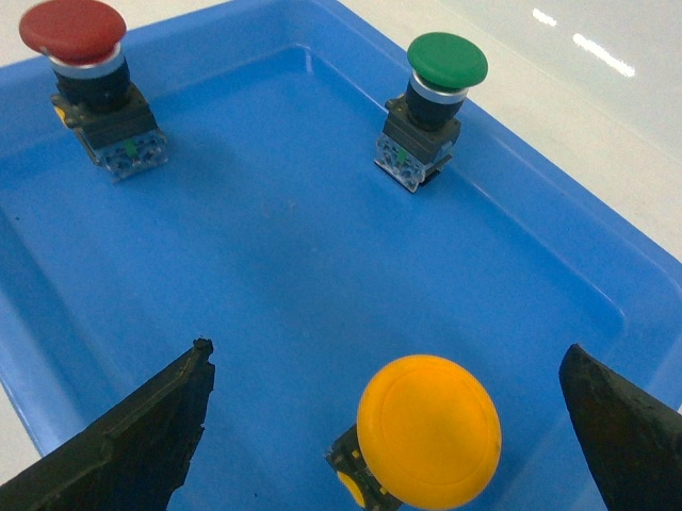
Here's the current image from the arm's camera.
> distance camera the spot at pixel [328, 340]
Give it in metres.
0.197 metres
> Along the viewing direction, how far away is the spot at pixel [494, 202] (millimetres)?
254 millimetres
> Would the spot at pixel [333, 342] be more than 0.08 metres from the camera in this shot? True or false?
true
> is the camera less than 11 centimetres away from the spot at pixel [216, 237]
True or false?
false
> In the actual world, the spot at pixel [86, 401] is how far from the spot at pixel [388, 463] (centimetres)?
11.1 centimetres
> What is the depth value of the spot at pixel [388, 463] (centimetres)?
10.3 centimetres
